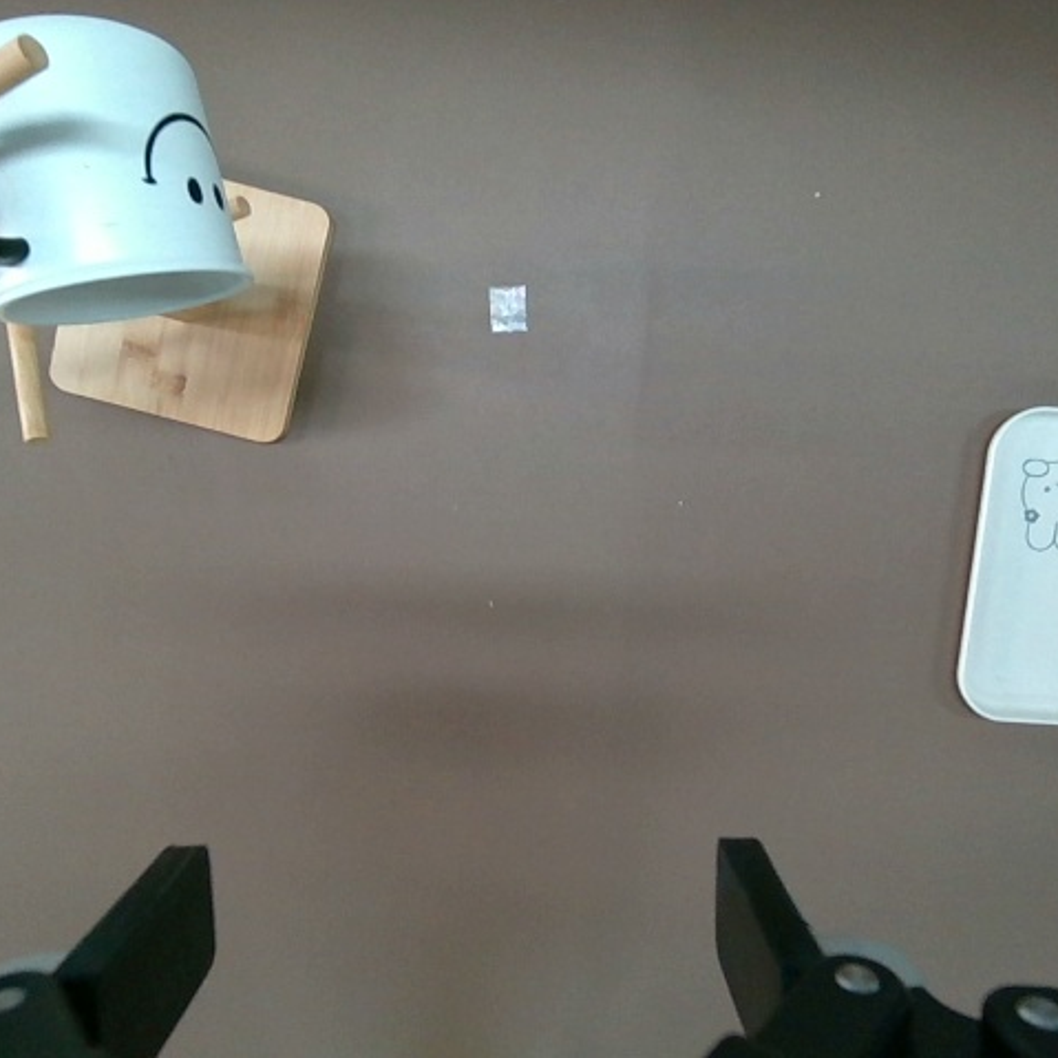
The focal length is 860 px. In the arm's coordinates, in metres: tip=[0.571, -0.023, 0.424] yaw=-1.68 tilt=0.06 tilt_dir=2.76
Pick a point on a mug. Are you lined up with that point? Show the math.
Mug: pixel (91, 184)
Going straight down, the gripper lands at: (520, 534)
Offset right in the picture ≈ -0.133 m
Offset up in the picture ≈ 0.164 m
Picture right, in the arm's axes = (cos(yaw), sin(yaw)) = (cos(-1.68), sin(-1.68)) = (-0.109, -0.994)
Picture up, in the arm's axes = (-sin(yaw), cos(yaw)) = (0.994, -0.109)
Move = offset right · picture right + offset up · picture up = -0.133 · (-0.109, -0.994) + 0.164 · (0.994, -0.109) = (0.178, 0.114) m
New position = tip + move = (0.571, -0.023) + (0.178, 0.114) = (0.749, 0.091) m
Length of the move = √(0.178² + 0.114²) = 0.211 m
Lined up (within 0.02 m)? 0.211 ≥ 0.02, so no
